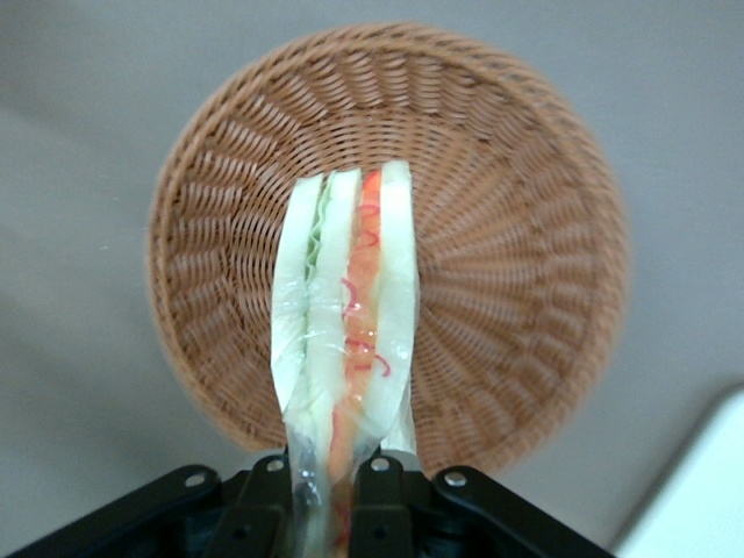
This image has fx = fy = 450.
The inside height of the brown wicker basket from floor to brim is 4.4 centimeters.
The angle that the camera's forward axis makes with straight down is 12 degrees.
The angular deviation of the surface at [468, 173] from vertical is 85 degrees.
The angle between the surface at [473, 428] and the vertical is 33 degrees.
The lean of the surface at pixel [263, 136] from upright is 29 degrees.
